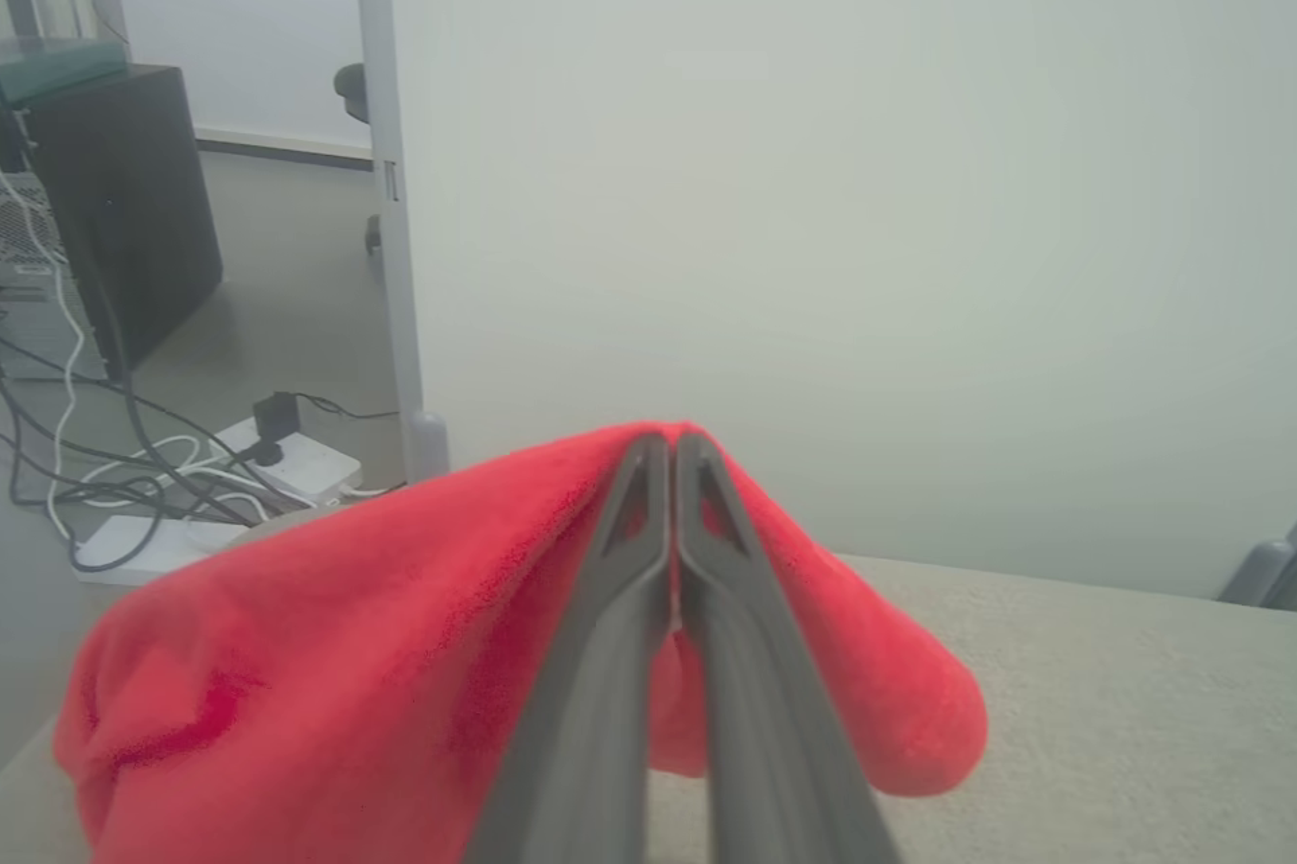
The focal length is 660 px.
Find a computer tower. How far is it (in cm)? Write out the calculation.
Position in the image: (105, 179)
Endpoints: (39, 95), (111, 378)
Apparent span = sqrt((111 - 39)^2 + (378 - 95)^2) = 292 px
Actual span: about 46.1 cm
Depth = focal length * actual span / apparent span = 660 * 46.1 / 292 = 104.2 cm
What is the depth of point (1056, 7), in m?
0.491
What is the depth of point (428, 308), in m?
0.669
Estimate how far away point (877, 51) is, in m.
0.518
